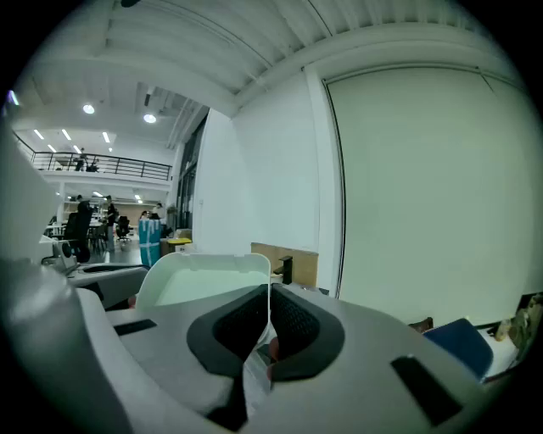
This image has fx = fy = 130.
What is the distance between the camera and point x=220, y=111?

145.4cm.

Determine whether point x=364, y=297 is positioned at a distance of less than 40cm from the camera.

No.

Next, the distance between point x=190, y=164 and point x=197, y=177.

198.6cm.

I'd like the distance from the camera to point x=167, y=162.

486.8cm.

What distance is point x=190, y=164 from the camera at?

358.8cm.

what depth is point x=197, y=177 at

227.5cm.

